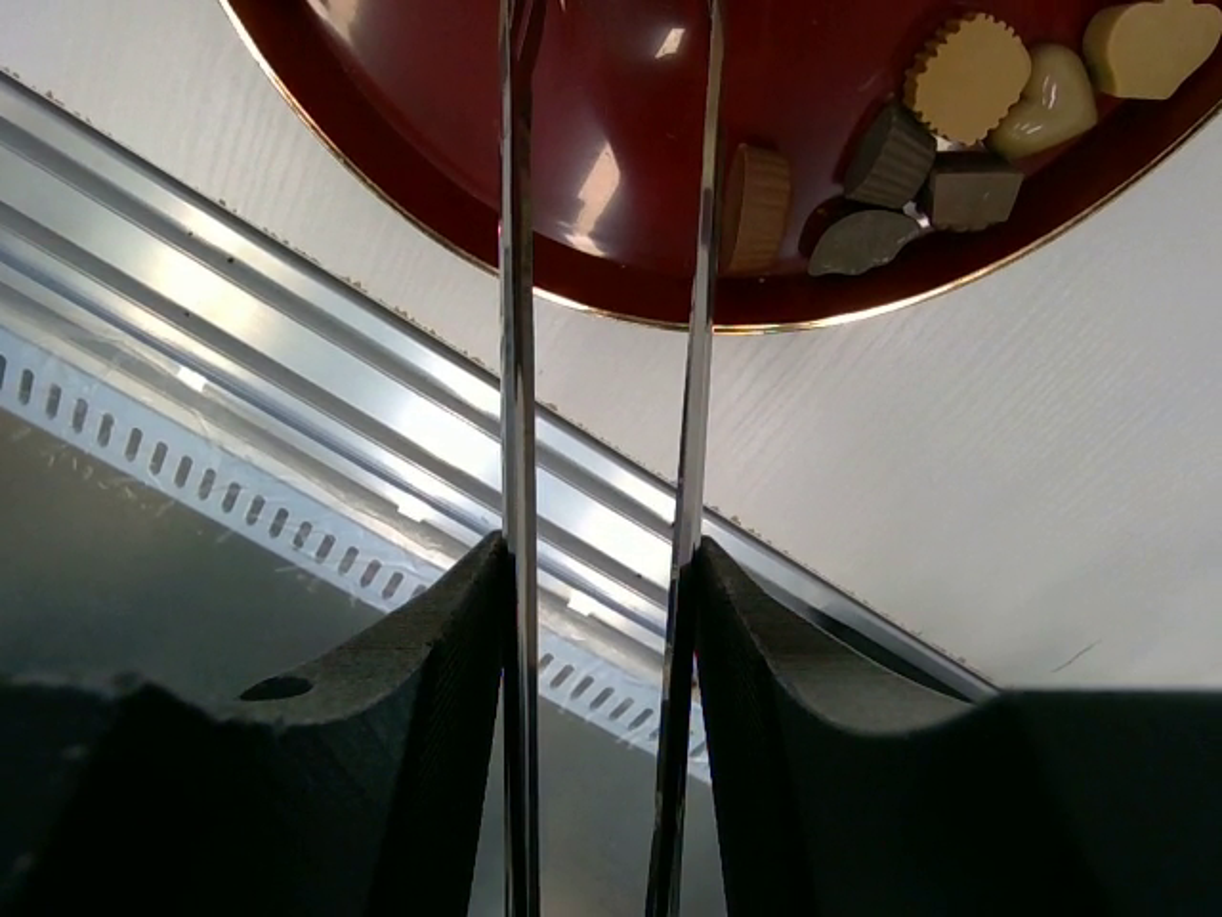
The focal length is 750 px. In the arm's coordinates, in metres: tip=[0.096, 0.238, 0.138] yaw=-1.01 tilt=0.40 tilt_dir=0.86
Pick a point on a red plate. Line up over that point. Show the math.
Red plate: pixel (392, 77)
Where the gripper would land: (653, 337)
Offset right in the image ~ -0.080 m
Offset up in the image ~ 0.082 m
Image right, in the arm's axes = (cos(yaw), sin(yaw)) = (cos(-1.01), sin(-1.01)) = (0.532, -0.847)
Image up, in the arm's axes = (-sin(yaw), cos(yaw)) = (0.847, 0.532)
Move = offset right * image right + offset up * image up = -0.080 * (0.532, -0.847) + 0.082 * (0.847, 0.532) = (0.027, 0.111) m
Goal = tip + move = (0.096, 0.238) + (0.027, 0.111) = (0.123, 0.349) m
Length of the move = sqrt(0.027**2 + 0.111**2) = 0.114 m
Lined up before the move (within 0.02 m)? 0.114 >= 0.02, so no
